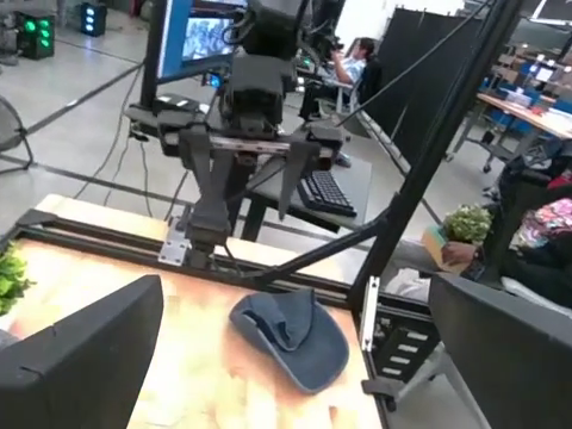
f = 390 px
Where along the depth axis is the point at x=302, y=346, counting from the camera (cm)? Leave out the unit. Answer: 72.6
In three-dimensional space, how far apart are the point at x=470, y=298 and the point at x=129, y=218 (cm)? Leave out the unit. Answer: 91.5
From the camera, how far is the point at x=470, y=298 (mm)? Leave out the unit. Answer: 91
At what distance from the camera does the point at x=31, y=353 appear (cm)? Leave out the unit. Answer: 6.1
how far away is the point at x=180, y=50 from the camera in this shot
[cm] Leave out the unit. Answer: 109.1
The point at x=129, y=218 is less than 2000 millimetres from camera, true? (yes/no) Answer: Yes.
